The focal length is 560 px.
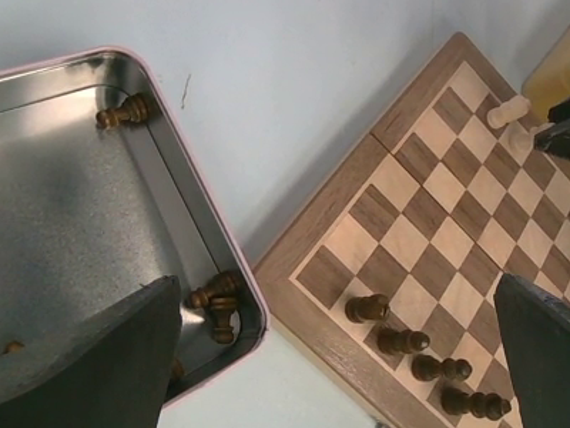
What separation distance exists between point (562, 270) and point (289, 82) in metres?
0.263

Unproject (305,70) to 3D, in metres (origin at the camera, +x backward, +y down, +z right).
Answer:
(-0.407, -0.105, 0.016)

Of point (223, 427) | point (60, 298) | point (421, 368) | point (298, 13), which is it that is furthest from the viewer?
point (298, 13)

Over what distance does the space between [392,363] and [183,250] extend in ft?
0.495

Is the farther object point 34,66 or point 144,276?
point 144,276

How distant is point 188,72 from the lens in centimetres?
37.2

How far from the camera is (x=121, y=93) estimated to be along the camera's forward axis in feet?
1.122

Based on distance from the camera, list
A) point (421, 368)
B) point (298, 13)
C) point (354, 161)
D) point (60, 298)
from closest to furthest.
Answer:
point (60, 298) < point (421, 368) < point (354, 161) < point (298, 13)

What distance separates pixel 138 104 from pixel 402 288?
20.3cm

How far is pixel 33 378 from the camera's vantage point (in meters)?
0.087

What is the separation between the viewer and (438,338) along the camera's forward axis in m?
0.373

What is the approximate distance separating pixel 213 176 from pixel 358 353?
0.478ft

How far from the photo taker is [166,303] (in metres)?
0.141

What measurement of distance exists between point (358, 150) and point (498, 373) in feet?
0.616

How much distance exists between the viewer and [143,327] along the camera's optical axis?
0.413 feet

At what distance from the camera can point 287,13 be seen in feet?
1.352

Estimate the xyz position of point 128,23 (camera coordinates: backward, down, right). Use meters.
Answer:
(-0.364, -0.121, -0.098)

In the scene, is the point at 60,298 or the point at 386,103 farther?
the point at 386,103

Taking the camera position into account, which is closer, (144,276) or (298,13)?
(144,276)

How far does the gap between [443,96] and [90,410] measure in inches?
14.91

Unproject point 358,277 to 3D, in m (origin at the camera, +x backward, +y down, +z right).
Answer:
(-0.360, 0.041, 0.048)

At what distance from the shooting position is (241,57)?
390 mm

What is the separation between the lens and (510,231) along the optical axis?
0.418 meters
